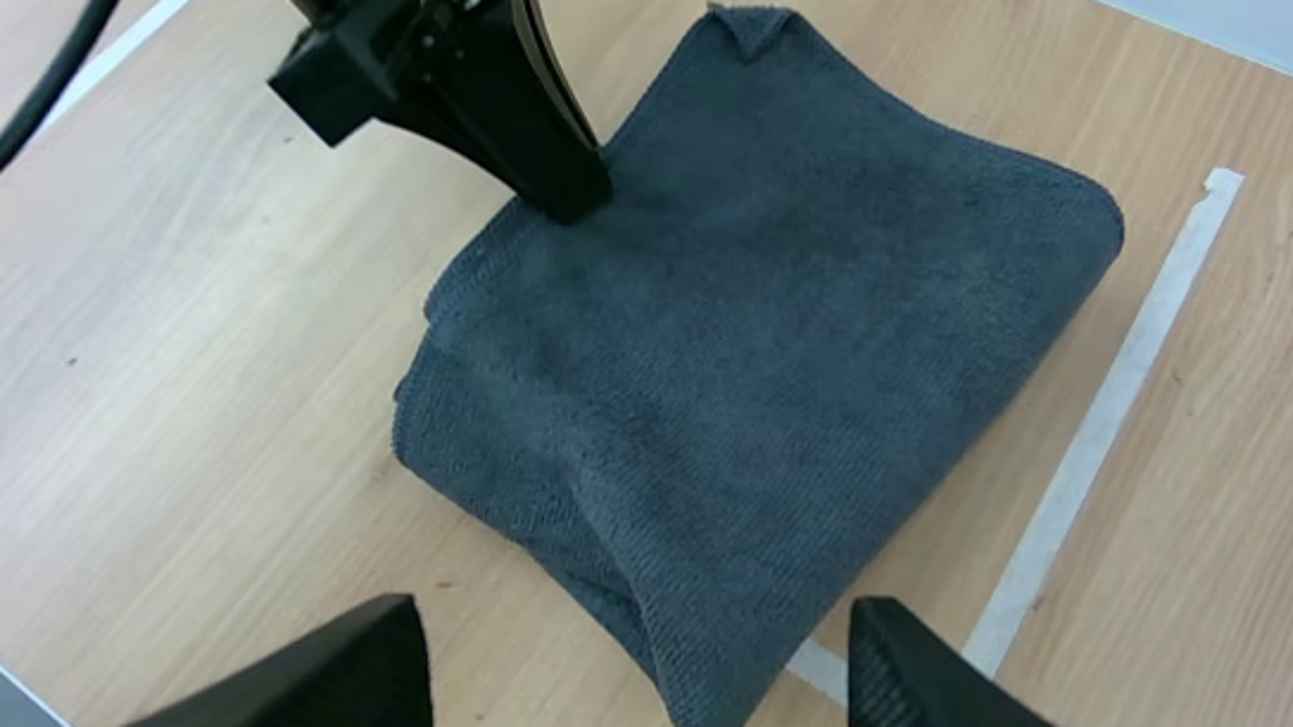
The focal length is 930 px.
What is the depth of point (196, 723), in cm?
8.2
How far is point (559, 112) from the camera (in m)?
0.280
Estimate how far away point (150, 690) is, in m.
0.296
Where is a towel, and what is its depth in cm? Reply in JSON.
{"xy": [699, 390], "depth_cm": 29.5}
